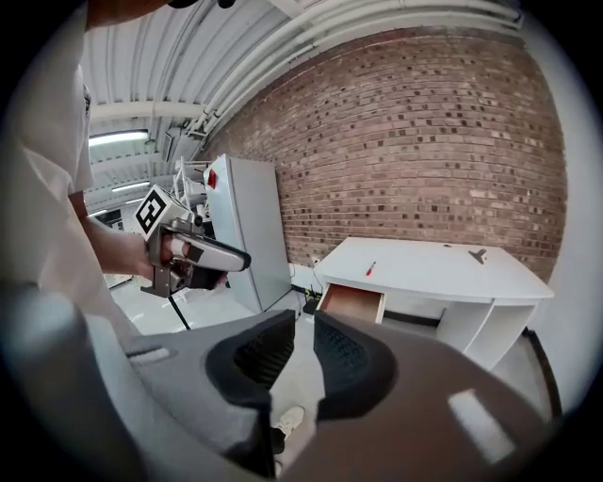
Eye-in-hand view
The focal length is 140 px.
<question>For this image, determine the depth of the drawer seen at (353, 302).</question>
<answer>0.735 m</answer>
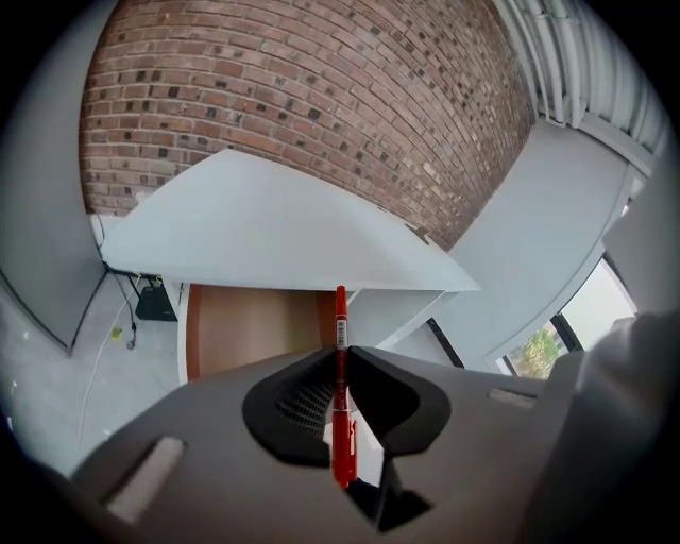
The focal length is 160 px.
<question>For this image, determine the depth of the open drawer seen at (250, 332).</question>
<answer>0.307 m</answer>
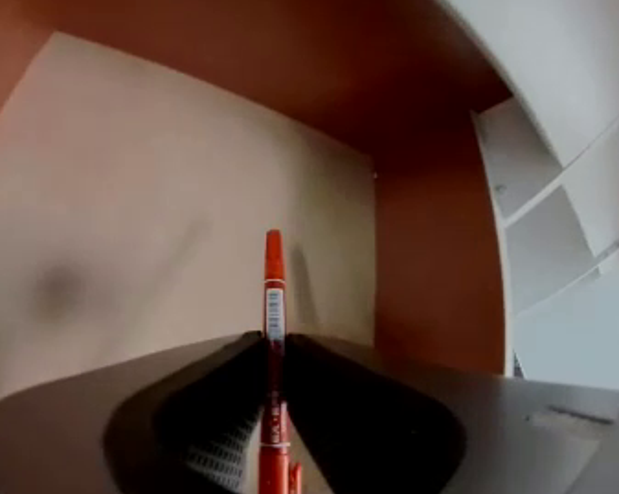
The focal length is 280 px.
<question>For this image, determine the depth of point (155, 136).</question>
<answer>0.133 m</answer>
